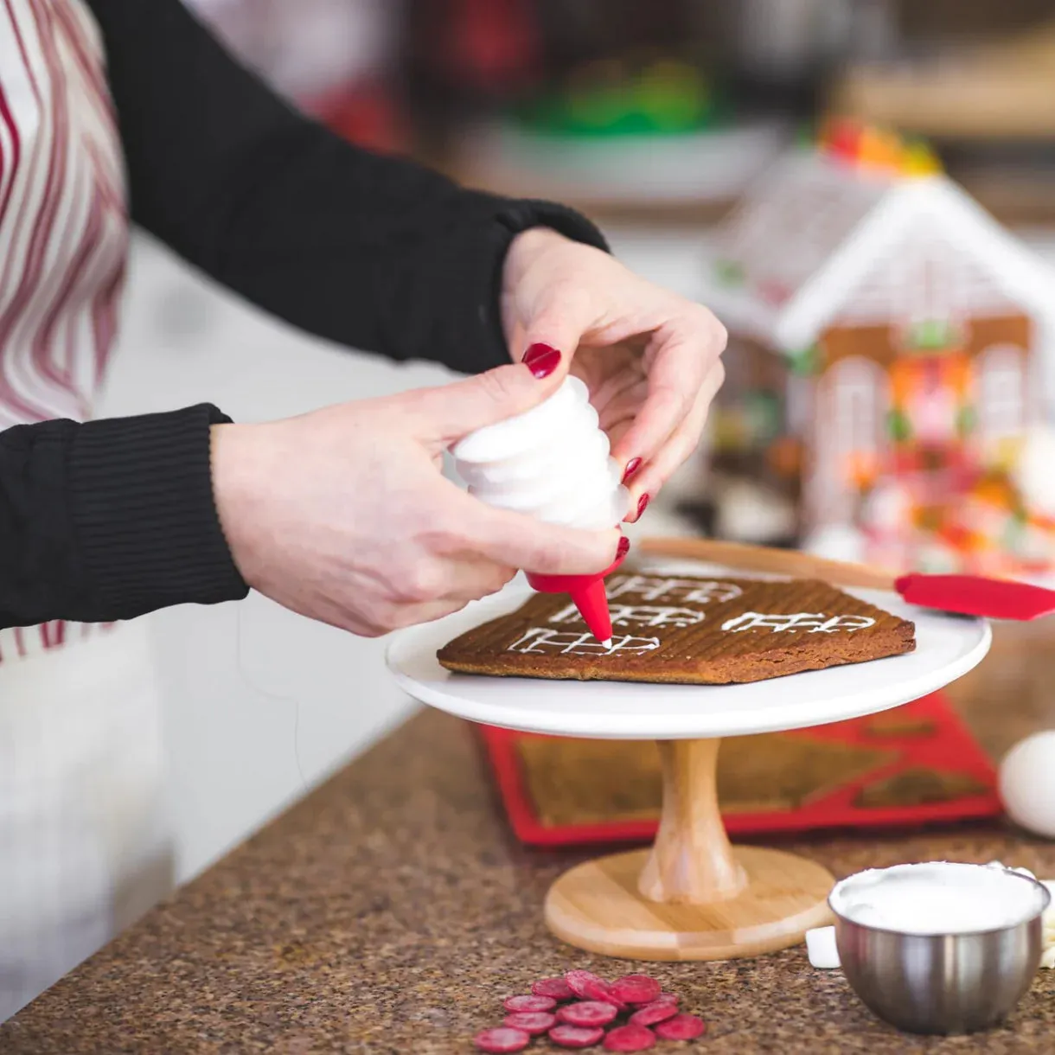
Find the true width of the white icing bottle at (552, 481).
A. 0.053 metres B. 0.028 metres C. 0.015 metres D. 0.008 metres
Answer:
A
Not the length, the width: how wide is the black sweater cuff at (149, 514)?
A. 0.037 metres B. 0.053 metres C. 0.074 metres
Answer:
C
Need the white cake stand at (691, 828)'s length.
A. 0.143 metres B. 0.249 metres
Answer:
B
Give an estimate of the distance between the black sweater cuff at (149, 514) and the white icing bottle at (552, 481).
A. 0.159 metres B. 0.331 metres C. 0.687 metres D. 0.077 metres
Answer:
A
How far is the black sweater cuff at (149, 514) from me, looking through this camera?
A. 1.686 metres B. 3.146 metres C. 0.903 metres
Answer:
C
